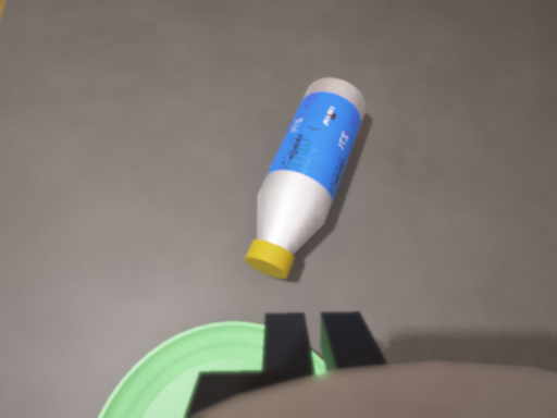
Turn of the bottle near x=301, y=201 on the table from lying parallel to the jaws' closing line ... 68°
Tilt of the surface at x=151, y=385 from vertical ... 68°
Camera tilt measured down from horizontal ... 65°
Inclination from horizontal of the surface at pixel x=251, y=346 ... 23°
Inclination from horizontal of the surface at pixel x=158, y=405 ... 1°
